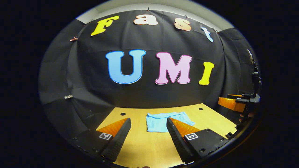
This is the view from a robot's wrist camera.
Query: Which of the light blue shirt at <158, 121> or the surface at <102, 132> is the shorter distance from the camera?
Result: The surface at <102, 132>.
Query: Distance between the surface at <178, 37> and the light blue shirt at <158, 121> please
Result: About 87.4 centimeters.
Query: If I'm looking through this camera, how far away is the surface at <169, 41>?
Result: About 55.5 centimeters.
